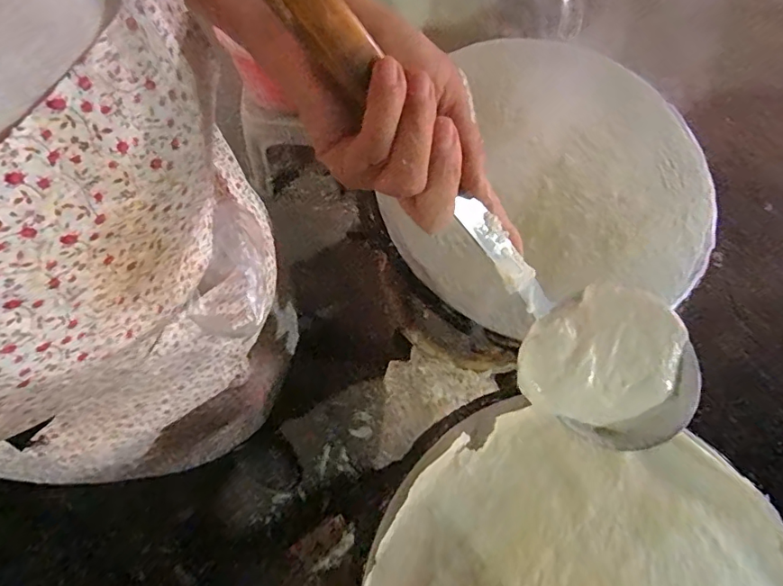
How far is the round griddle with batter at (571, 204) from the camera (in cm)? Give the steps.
Endpoints: (377, 200), (717, 202)
Real span ≈ 38.4 cm
Apparent span = √((717 − 377)² + (202 − 200)²) = 340 px
Focal length ≈ 510 px
Distance = focal length × real span ÷ apparent span = 510 × 38.4 ÷ 340 = 57.6 cm
